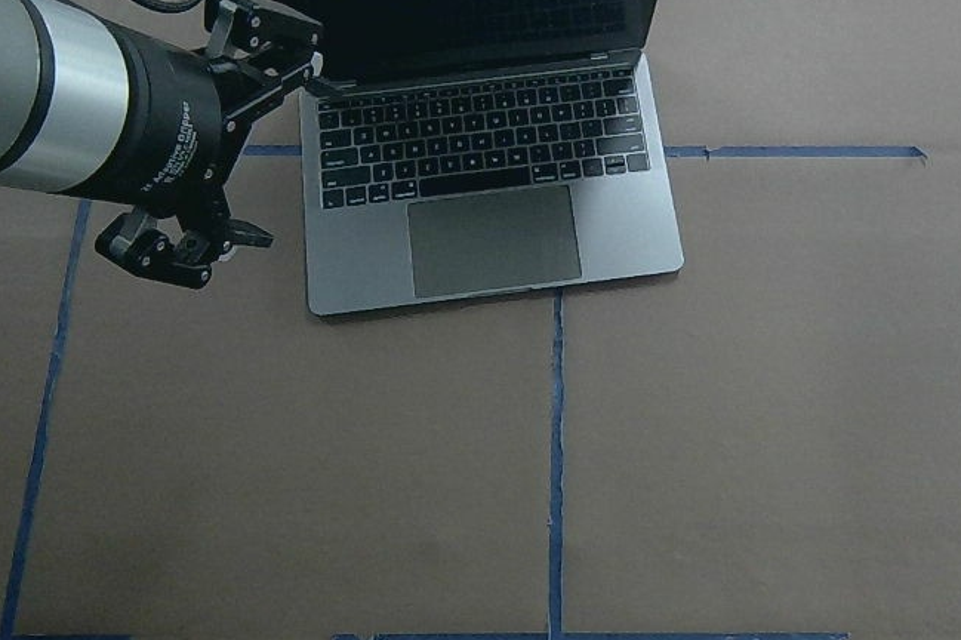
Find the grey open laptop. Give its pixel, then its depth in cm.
(470, 125), 89.5 cm
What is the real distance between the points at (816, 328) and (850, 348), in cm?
3.2
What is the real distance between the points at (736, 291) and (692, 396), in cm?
9.7
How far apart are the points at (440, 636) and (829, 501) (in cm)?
30.9
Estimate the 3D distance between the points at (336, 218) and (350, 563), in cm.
27.9
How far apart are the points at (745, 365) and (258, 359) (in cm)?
39.0
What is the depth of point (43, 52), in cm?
36.7
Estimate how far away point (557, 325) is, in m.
0.845
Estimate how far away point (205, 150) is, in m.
0.456
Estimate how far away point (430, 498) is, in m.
0.793
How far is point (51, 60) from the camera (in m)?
0.369
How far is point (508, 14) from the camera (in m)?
0.913
